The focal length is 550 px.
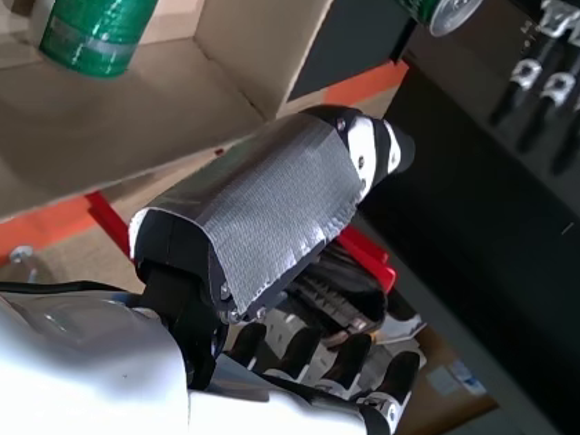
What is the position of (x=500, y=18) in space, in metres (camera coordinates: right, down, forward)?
(0.826, -0.780, 2.113)

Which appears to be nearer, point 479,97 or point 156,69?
point 156,69

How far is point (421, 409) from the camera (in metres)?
4.258

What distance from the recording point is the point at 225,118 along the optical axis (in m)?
0.344

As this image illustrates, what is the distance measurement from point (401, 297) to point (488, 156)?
112.5cm

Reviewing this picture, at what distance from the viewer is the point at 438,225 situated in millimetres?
3033

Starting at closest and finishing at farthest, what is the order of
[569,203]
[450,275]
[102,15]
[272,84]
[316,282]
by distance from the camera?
[102,15]
[272,84]
[316,282]
[569,203]
[450,275]

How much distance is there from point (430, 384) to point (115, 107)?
4.253 meters

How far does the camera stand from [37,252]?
5.787 ft

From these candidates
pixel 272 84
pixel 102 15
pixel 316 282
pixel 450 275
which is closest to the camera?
pixel 102 15

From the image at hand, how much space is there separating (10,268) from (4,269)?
0.016m

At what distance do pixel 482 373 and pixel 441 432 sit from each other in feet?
4.467

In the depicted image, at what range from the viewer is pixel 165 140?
12.42 inches

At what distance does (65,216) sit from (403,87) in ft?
5.858

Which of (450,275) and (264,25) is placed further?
(450,275)

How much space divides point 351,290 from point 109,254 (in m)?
1.058

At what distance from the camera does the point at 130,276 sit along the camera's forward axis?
7.586ft

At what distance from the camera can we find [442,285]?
3.107m

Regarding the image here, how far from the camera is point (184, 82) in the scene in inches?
13.56

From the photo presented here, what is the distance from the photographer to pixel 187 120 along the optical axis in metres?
0.329

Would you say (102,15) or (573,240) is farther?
(573,240)

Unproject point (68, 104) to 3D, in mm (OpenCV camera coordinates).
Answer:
(-122, -62, 302)

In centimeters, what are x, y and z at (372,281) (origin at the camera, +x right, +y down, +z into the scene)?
(21.6, 16.7, 142.2)
